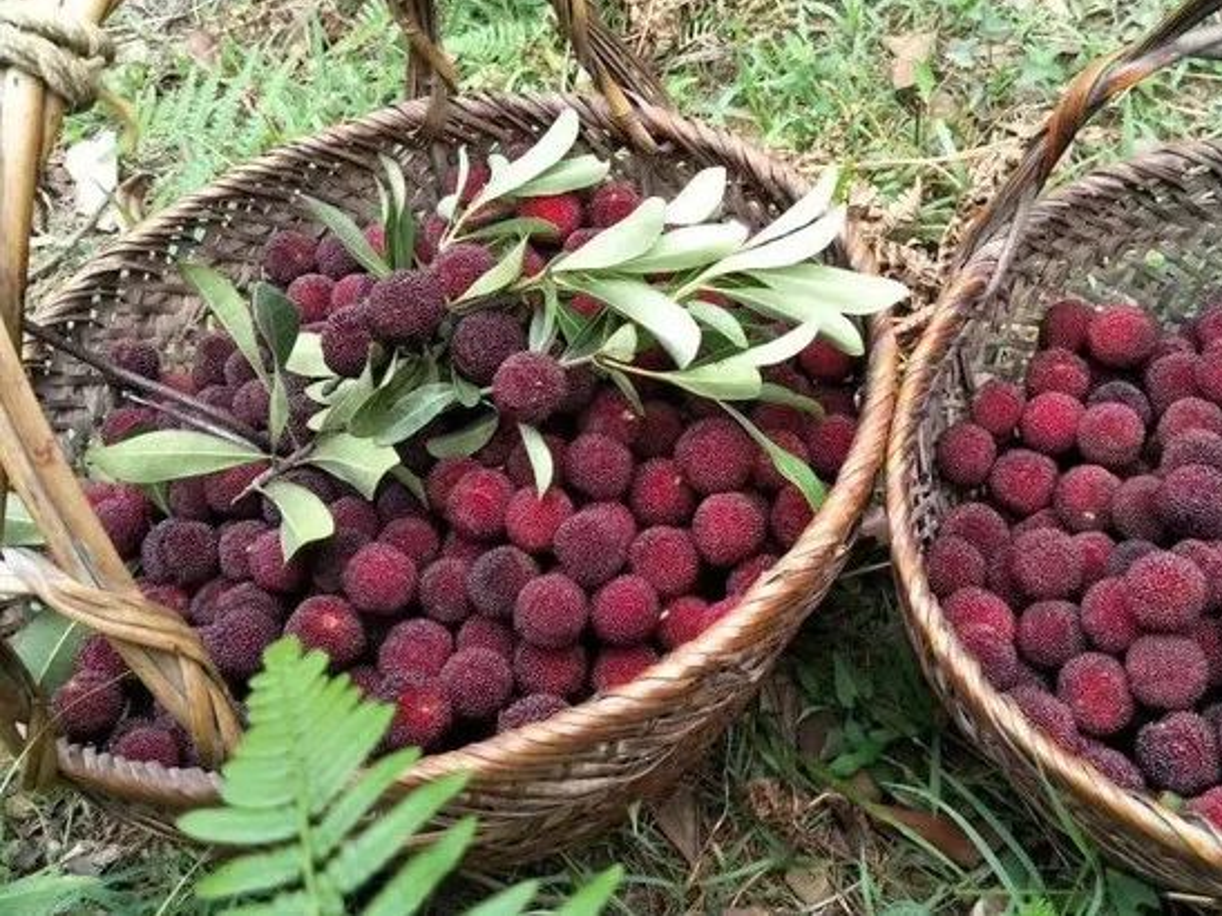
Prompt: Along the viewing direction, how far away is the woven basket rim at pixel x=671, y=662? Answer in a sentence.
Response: In this image, the depth of the woven basket rim at pixel x=671, y=662 is roughly 65.8 cm.

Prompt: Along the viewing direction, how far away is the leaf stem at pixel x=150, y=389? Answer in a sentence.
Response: In this image, the depth of the leaf stem at pixel x=150, y=389 is roughly 75.8 cm.

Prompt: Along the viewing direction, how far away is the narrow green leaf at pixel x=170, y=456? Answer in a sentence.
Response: In this image, the depth of the narrow green leaf at pixel x=170, y=456 is roughly 72.4 cm.

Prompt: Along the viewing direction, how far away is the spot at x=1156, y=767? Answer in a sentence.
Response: In this image, the depth of the spot at x=1156, y=767 is roughly 69.2 cm.

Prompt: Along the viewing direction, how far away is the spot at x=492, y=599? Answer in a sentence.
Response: In this image, the depth of the spot at x=492, y=599 is roughly 71.3 cm.

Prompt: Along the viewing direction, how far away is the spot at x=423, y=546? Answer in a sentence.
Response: In this image, the depth of the spot at x=423, y=546 is roughly 73.3 cm.

